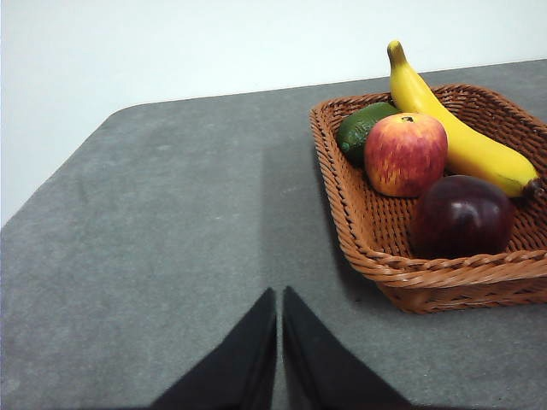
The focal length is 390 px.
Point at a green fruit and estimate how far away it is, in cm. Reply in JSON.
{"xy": [362, 129], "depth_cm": 37.4}
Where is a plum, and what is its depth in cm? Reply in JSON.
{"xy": [463, 215], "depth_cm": 24.2}
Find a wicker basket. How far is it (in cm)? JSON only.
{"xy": [402, 272], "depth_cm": 20.5}
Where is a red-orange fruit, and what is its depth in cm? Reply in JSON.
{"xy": [406, 154], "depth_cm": 31.2}
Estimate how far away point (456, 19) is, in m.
0.656
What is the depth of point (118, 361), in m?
0.245
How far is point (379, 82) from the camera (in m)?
0.678
